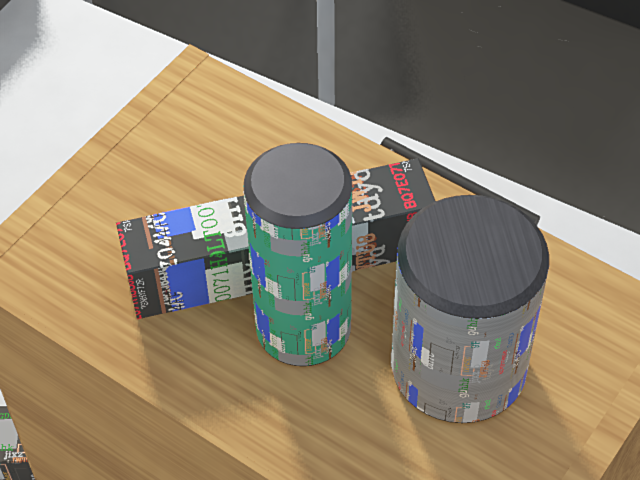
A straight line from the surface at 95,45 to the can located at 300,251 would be 28 inches long.
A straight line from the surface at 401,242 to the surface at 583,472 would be 6 inches long.
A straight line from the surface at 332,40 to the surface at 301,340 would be 62 inches long.
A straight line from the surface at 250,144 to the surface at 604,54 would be 68 inches long.
